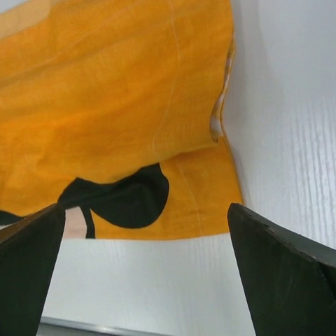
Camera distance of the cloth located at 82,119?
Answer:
about 29.1 cm
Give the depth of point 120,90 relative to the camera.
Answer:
about 27.4 cm
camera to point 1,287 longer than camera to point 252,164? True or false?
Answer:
false
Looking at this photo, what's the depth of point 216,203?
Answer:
about 26.2 cm
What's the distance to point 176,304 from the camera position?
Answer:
about 29.3 cm
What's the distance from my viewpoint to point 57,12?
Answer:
about 28.3 cm
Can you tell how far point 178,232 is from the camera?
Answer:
about 27.9 cm
